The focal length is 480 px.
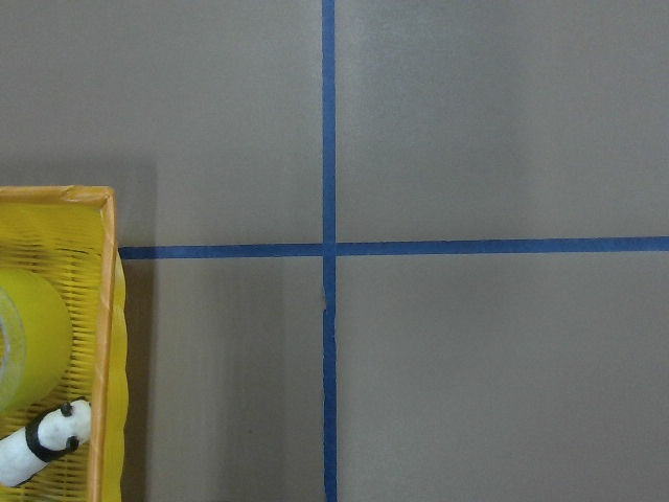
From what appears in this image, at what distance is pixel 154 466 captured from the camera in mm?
374

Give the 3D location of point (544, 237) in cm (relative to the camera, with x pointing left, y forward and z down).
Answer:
(-15.5, 35.9, -0.9)

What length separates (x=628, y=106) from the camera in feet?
1.176

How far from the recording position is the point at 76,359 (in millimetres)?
383

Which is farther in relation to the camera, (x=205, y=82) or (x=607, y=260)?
(x=205, y=82)

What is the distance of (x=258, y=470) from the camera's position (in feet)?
1.204

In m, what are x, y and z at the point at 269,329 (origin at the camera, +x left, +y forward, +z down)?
(0.052, 0.374, 0.062)

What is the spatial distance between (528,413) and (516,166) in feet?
0.598

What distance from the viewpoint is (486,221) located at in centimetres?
36.4

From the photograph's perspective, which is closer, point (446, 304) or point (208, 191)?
point (446, 304)

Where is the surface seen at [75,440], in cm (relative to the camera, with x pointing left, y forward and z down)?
(17.7, 32.8, 13.0)

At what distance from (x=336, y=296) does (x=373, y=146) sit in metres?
0.120

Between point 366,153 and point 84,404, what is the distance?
0.275m

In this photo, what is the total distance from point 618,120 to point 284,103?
0.831 ft

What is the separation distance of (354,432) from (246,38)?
0.323 metres

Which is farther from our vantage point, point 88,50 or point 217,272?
point 88,50

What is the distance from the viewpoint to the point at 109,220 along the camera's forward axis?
12.71 inches

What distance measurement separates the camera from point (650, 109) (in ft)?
1.170

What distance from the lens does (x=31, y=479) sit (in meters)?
0.376

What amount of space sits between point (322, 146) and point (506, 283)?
0.574ft

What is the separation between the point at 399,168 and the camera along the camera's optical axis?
374 mm
